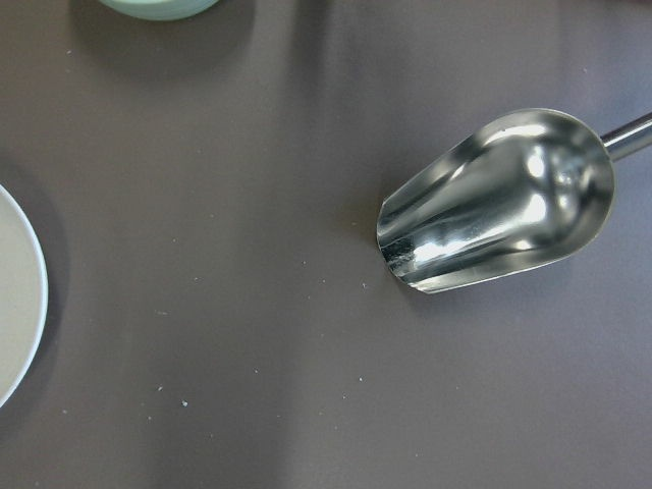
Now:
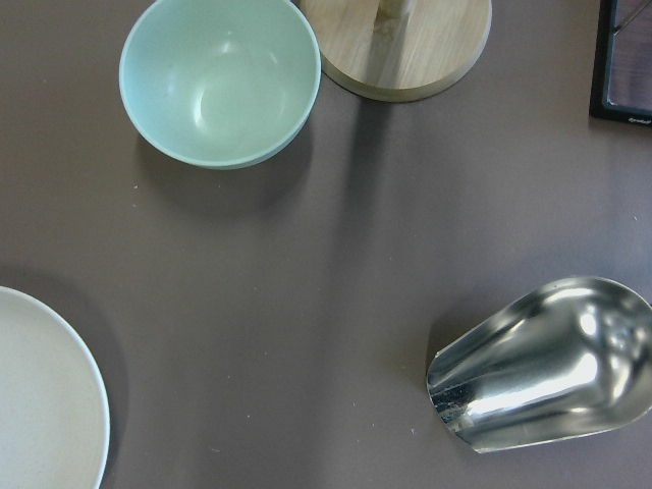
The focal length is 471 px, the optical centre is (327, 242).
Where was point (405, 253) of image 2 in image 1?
[353, 110]
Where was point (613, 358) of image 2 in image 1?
[561, 195]
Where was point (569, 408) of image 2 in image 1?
[517, 245]
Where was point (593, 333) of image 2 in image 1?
[541, 175]
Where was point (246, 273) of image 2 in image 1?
[189, 136]
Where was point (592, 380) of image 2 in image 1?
[540, 219]
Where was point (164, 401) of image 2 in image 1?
[109, 267]
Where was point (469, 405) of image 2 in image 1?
[414, 252]
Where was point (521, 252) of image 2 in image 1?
[470, 106]
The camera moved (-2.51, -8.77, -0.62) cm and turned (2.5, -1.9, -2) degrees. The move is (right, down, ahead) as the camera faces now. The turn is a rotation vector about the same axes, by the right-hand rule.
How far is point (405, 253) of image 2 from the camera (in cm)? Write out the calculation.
Match in image 1: (353, 110)
Lens distortion: small
Corrected for the turn = (353, 110) rotated by (-2.5, 1.9, 2) degrees = (373, 133)
Parallax in y = 133 - 253 = -120 px
Pixels from centre = 133 - 242 = -109 px
Depth = (focal length · move down - pixels from centre · move ahead) / parallax = (471 · (-8.77) - (-109) · (-0.62)) / (-120) = (-4130.67 - 67.58) / (-120) = -4198.25 / (-120) = 35.0 cm
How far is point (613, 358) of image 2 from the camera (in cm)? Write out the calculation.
Match in image 1: (561, 195)
Lens distortion: small
Corrected for the turn = (561, 195) rotated by (-2.5, 1.9, 2) degrees = (581, 224)
Parallax in y = 224 - 358 = -134 px
Pixels from centre = 224 - 242 = -18 px
Depth = (focal length · move down - pixels from centre · move ahead) / parallax = (471 · (-8.77) - (-18) · (-0.62)) / (-134) = (-4130.67 - 11.16) / (-134) = -4141.83 / (-134) = 30.9 cm
